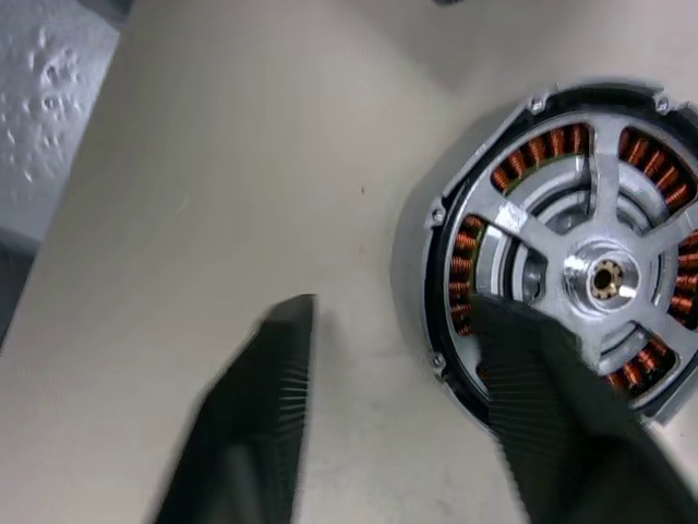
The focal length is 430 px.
- camera-to-point (37, 268) distance: 11.2 cm
- point (502, 187) distance to camera: 11.1 cm
- point (179, 312) depth value: 11.7 cm
- point (409, 380) depth from viewpoint: 12.4 cm
- point (206, 254) to point (480, 284) straight line: 7.3 cm
- point (480, 284) camera distance: 11.0 cm
